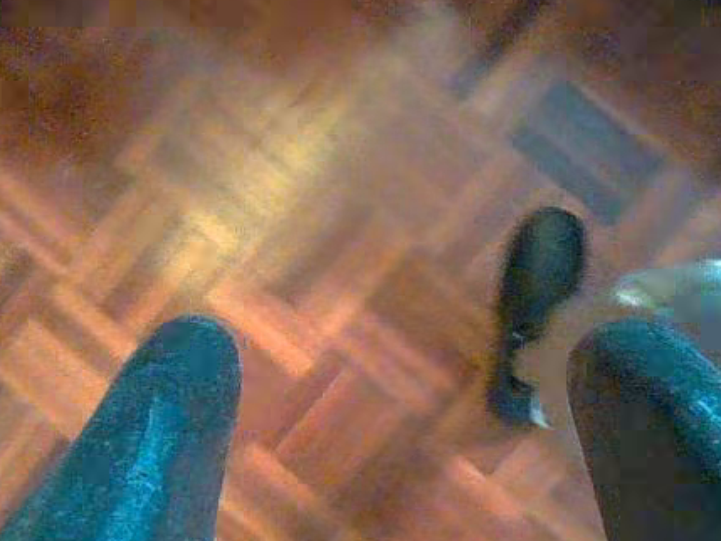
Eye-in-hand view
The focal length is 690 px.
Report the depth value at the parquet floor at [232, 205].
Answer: 633 mm
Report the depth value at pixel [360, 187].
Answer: 627 mm
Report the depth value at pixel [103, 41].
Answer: 641 mm
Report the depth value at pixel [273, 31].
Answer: 635 mm
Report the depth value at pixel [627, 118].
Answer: 612 mm
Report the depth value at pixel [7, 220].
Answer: 646 mm
